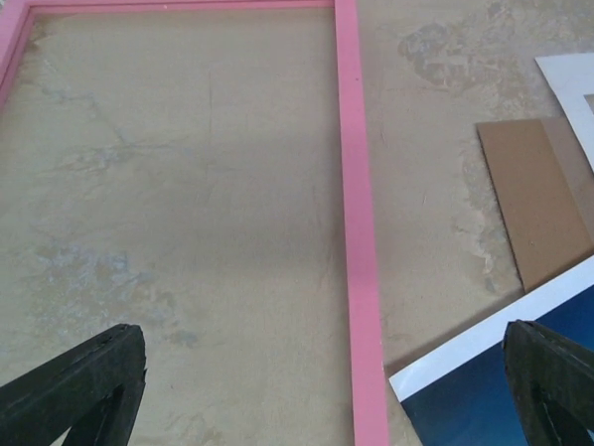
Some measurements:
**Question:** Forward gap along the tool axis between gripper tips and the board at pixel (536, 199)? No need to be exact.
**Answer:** 20 cm.

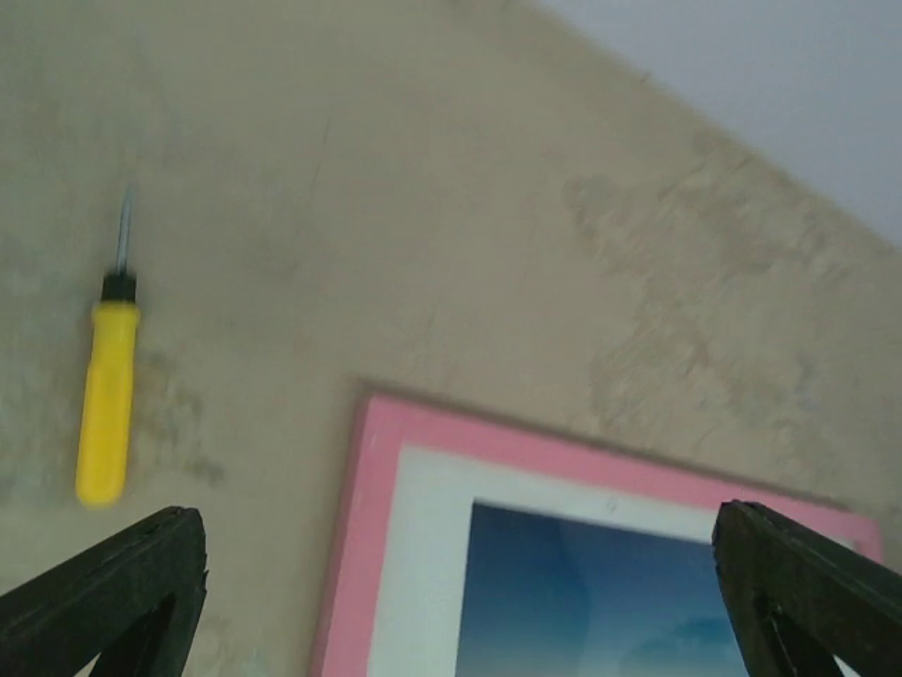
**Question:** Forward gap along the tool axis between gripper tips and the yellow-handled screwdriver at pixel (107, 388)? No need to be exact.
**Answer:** 12 cm.

